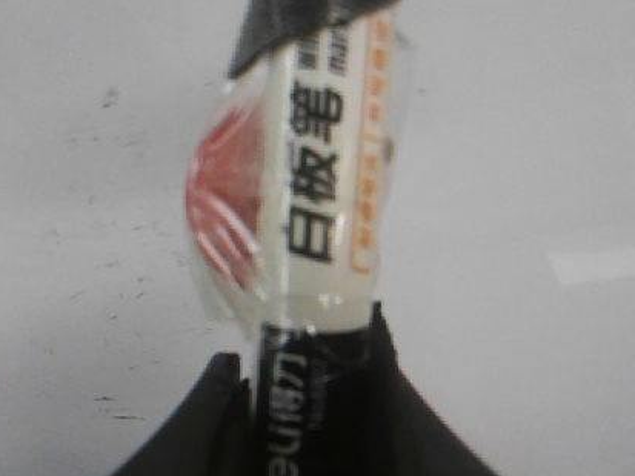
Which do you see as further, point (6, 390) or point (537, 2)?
point (6, 390)

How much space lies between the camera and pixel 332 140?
3.84 inches

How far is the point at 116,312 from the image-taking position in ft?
0.939

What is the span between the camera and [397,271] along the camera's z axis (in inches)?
11.02

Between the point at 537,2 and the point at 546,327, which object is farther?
the point at 546,327

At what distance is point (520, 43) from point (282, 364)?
0.553 ft

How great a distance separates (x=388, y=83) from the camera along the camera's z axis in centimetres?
10.1

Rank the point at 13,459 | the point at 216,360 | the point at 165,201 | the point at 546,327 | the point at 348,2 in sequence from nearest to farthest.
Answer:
the point at 348,2 → the point at 216,360 → the point at 165,201 → the point at 546,327 → the point at 13,459

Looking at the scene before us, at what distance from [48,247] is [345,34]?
0.205m

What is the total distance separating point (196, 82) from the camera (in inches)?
9.43

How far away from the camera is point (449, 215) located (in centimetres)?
26.8

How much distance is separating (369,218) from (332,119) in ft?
0.048

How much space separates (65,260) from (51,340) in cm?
3.8

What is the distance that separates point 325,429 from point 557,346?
0.218 meters

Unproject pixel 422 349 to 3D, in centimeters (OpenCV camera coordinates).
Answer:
(4.1, 4.4, 29.9)

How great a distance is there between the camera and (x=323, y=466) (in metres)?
0.103

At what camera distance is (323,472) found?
0.103 metres

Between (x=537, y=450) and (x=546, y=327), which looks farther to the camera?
(x=537, y=450)

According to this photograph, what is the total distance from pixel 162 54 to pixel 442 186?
10.3cm

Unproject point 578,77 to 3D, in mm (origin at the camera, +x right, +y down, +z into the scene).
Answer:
(83, -51, 243)

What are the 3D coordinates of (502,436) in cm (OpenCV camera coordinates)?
(7.8, 8.4, 32.3)

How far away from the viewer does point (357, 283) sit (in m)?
0.102

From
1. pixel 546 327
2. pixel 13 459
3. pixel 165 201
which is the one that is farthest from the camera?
pixel 13 459
